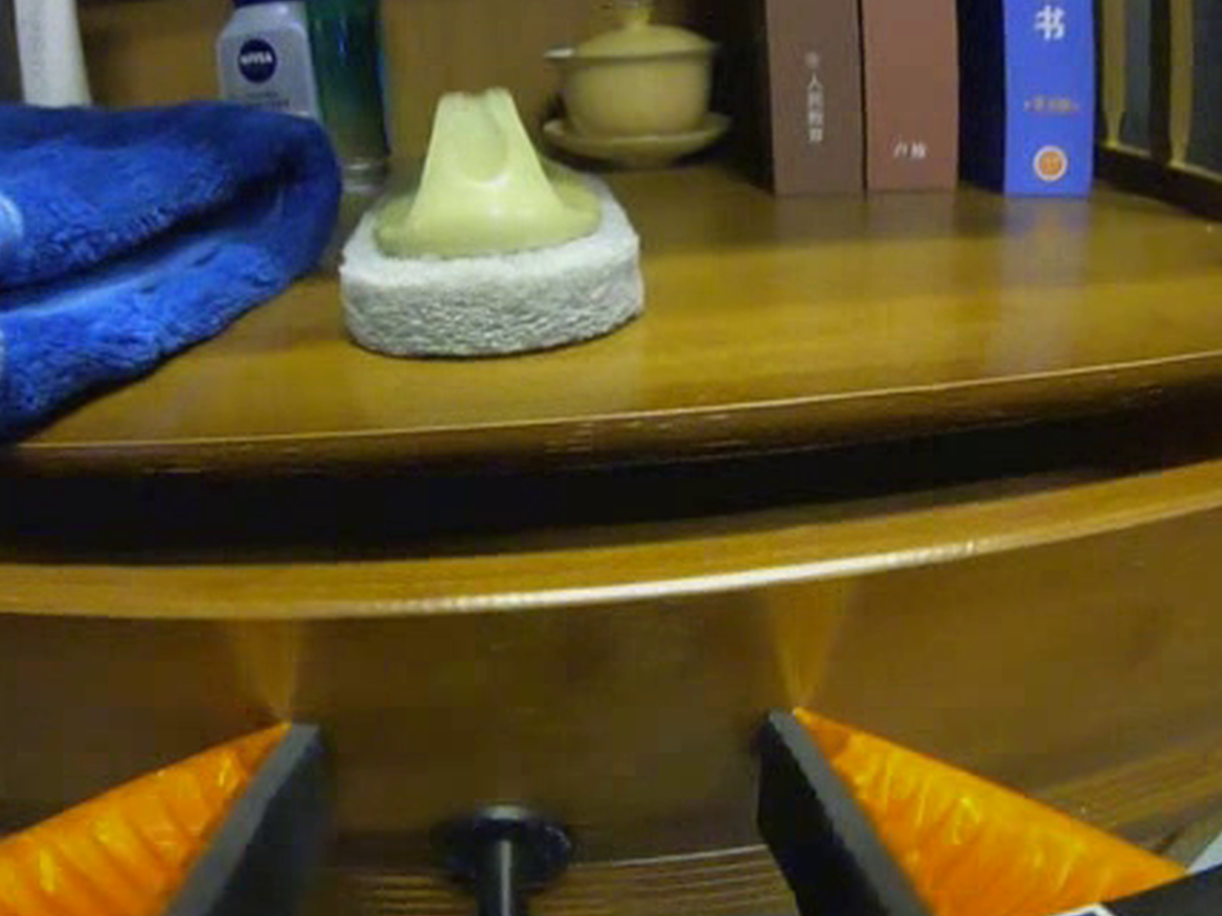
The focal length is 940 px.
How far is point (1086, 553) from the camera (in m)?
0.121
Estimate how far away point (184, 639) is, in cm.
12.1
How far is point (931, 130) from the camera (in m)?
0.328
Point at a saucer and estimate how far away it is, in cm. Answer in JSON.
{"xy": [653, 150], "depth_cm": 39.5}
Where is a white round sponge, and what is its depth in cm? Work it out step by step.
Pixel: (539, 299)
Endpoints: (345, 311), (637, 238)
Size in pixels = sqrt((637 - 345)**2 + (311 - 238)**2) = 301 px
Real size ~ 6.8 cm
Depth = focal length * real size / size in pixels = 940 * 6.8 / 301 = 21.2 cm
